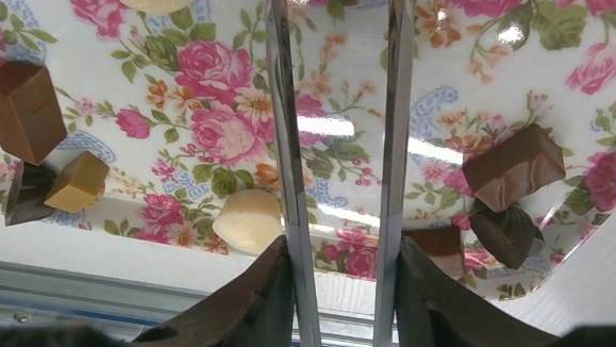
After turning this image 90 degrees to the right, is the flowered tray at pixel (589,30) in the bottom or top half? bottom
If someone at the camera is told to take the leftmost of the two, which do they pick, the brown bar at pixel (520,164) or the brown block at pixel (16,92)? the brown block
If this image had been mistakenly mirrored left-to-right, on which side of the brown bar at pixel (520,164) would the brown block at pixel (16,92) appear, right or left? right
